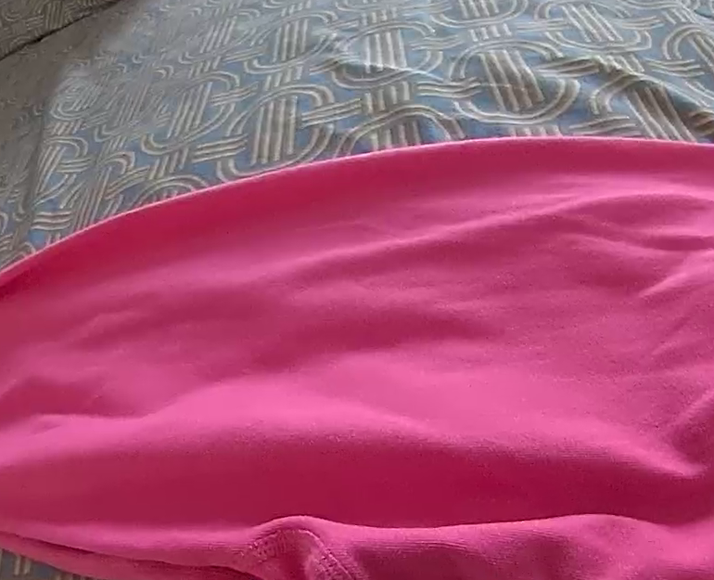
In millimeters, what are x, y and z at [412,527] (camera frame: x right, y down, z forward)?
(14, 62, 139)

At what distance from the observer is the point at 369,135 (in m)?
0.266

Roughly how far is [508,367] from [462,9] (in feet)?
0.907

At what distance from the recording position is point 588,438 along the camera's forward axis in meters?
0.135

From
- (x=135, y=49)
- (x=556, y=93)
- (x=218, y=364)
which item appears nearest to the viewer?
(x=218, y=364)

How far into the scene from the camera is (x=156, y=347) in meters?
0.209

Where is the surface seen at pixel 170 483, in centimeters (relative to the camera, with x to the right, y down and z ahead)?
(-5.9, 5.7, 16.3)

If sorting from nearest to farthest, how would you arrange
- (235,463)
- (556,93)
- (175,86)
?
(235,463) < (556,93) < (175,86)

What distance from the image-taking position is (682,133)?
22.1 centimetres

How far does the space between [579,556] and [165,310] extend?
174 mm

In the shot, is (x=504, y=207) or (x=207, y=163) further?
(x=207, y=163)

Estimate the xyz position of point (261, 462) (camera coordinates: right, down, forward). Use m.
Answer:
(-0.028, 0.049, 0.157)

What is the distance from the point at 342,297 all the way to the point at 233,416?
0.054m

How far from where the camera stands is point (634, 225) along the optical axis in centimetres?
18.0

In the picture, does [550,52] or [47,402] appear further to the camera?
[550,52]

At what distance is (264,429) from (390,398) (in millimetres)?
38

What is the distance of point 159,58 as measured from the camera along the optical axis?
421mm

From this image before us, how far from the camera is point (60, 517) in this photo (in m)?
0.171

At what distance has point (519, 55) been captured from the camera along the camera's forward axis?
286 millimetres

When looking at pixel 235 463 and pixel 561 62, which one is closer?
pixel 235 463

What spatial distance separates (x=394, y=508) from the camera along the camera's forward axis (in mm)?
143

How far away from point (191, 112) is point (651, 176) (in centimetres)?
26.3

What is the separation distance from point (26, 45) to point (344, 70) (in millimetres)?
606
